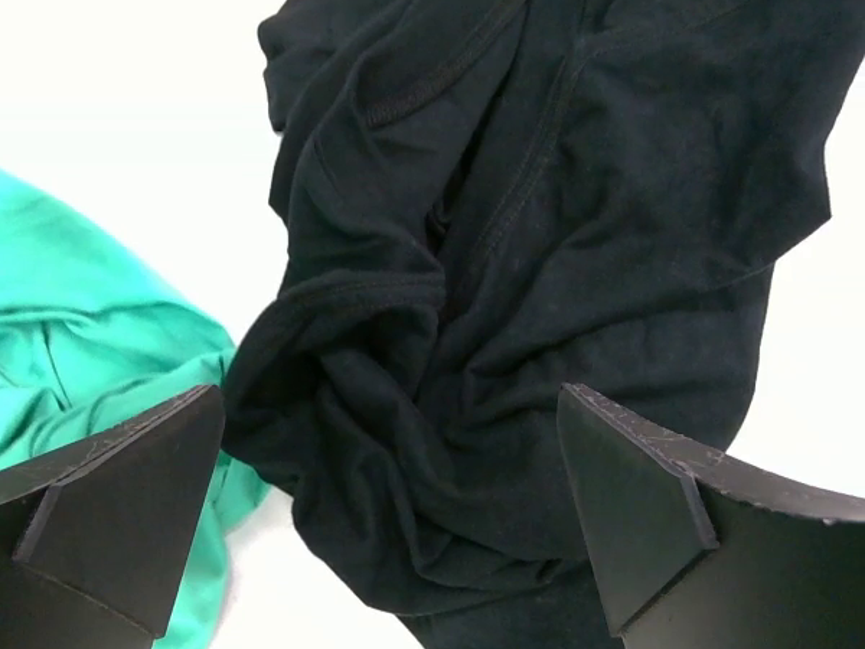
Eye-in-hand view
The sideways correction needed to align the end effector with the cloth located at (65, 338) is 176 mm left.
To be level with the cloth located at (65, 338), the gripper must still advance 106 mm.
